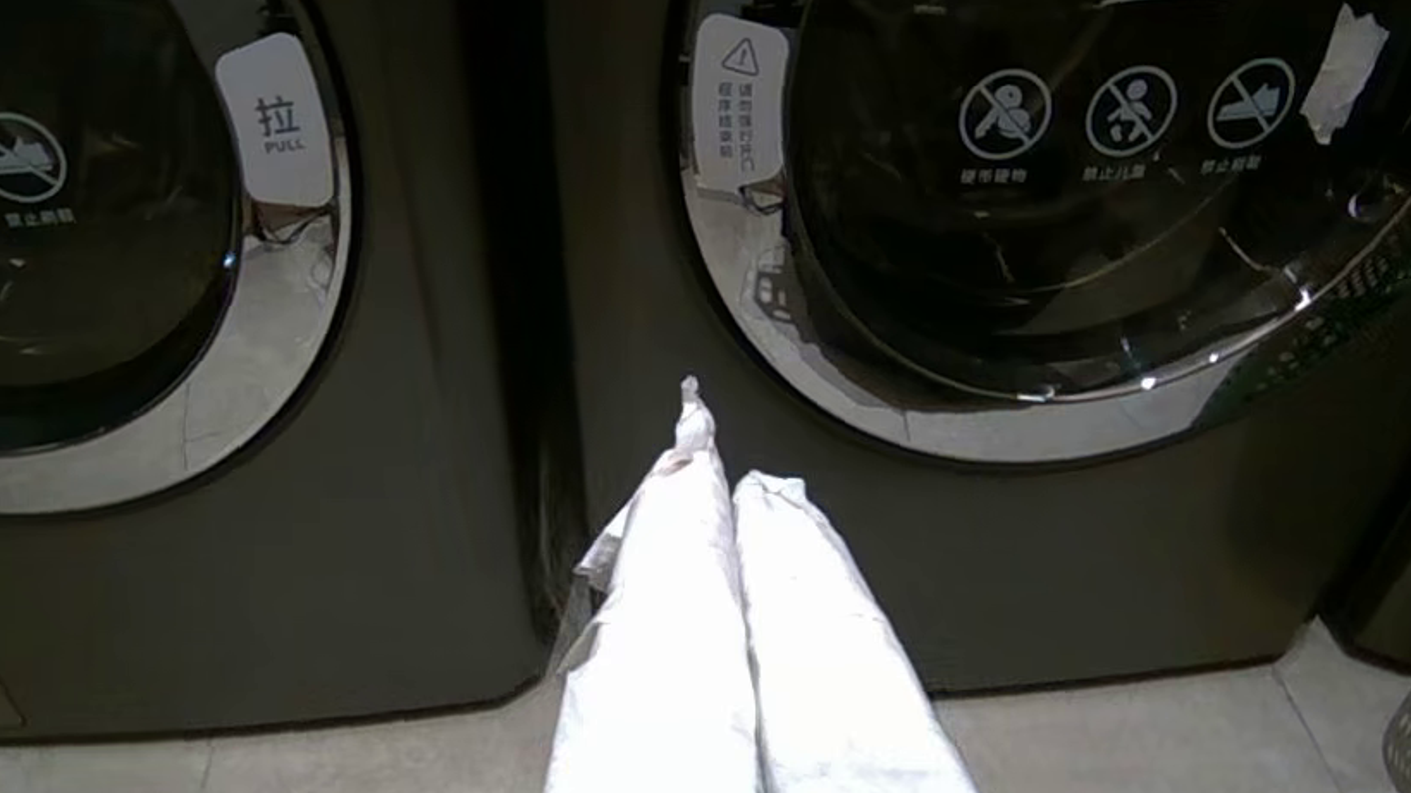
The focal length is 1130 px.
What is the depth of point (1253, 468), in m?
0.882
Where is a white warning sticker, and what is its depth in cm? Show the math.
Pixel: (742, 52)
Edge pixels: (732, 189), (742, 19)
Apparent size = √((742 − 732)² + (189 − 19)²) = 170 px
Real size ≈ 9.6 cm
Depth = focal length × real size / apparent size = 1130 × 9.6 / 170 = 63.8 cm
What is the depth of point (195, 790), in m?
1.030
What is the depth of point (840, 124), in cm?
67.1
